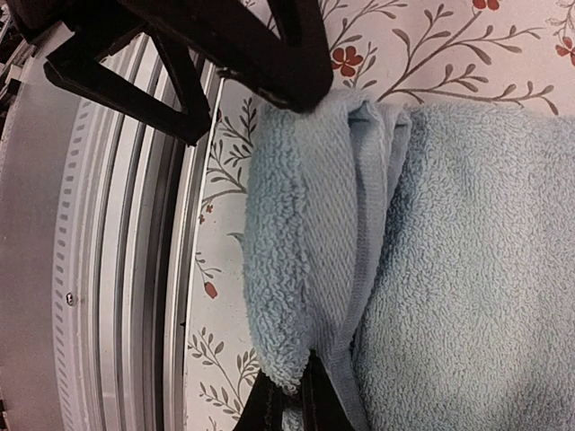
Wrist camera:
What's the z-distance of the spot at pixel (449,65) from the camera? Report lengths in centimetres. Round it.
~10 centimetres
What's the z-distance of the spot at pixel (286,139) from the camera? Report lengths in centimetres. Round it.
~8 centimetres
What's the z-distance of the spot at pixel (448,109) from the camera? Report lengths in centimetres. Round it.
~10 centimetres
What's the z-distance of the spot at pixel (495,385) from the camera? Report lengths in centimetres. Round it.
~7 centimetres
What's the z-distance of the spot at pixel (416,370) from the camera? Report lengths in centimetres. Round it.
~9 centimetres
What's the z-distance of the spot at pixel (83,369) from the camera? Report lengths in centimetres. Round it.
~18 centimetres
